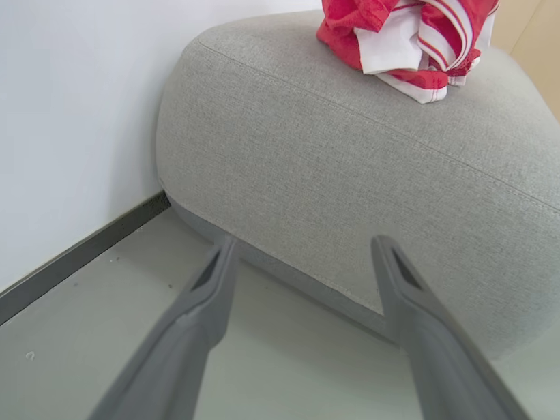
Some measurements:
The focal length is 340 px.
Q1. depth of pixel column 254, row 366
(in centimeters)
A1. The depth is 45 cm.

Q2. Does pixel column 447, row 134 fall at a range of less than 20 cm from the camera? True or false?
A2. false

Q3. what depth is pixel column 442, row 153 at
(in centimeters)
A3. Somewhere near 31 cm.

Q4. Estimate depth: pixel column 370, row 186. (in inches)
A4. About 13 in from the camera.

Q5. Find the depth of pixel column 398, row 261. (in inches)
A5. It's about 4 in away.

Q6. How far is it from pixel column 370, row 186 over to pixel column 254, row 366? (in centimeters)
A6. Roughly 29 cm in a straight line.

